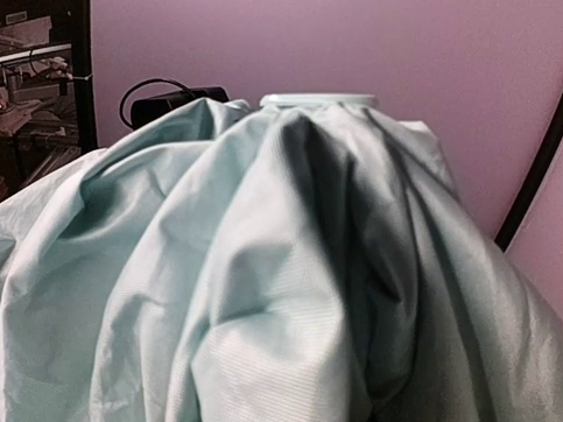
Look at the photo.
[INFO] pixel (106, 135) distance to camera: 31.3 in.
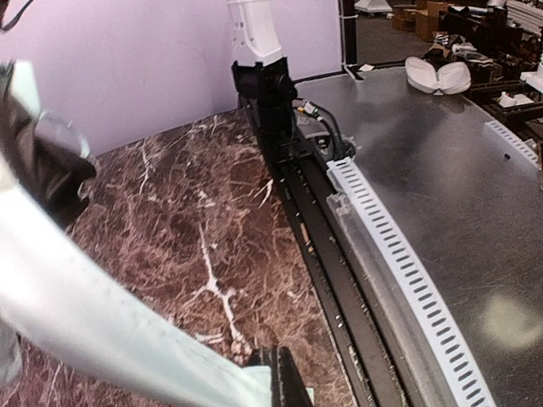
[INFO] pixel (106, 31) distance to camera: 19.4 in.
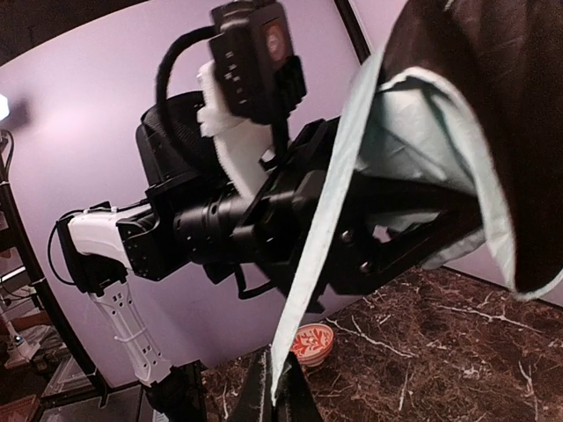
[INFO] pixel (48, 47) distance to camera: 20.9 in.
